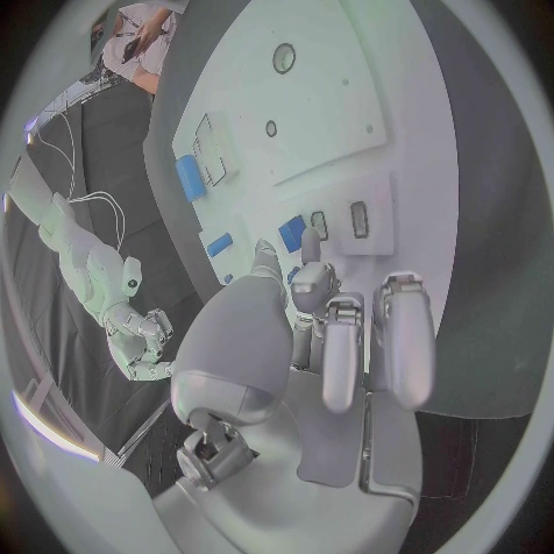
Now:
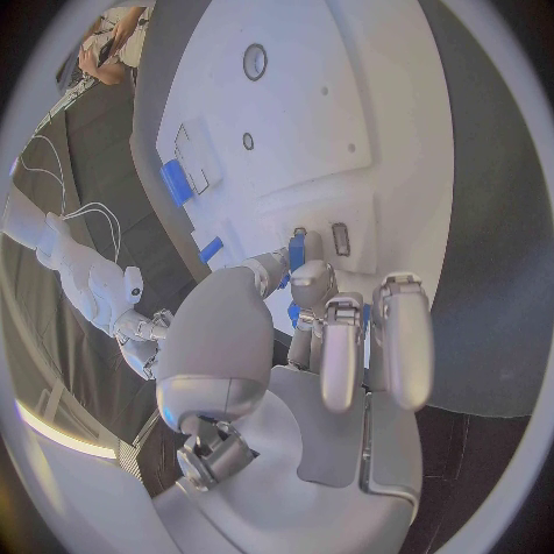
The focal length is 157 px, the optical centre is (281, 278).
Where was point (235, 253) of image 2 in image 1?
[244, 248]
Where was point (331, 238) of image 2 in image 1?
[349, 218]
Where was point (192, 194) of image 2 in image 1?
[205, 190]
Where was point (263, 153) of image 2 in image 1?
[286, 138]
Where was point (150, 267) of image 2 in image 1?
[151, 275]
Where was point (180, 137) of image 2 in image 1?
[202, 128]
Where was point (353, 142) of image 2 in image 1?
[370, 123]
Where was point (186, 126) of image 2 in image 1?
[210, 116]
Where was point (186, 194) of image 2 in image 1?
[199, 190]
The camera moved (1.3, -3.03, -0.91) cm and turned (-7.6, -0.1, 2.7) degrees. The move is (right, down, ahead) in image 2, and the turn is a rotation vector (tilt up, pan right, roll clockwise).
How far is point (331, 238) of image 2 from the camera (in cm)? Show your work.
In image 1: (349, 218)
Lens distortion: too large to triangulate
Depth by eye ≈ 12.0 cm
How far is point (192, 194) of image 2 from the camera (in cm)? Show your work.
In image 1: (205, 190)
Lens distortion: too large to triangulate
Depth by eye ≈ 22.5 cm
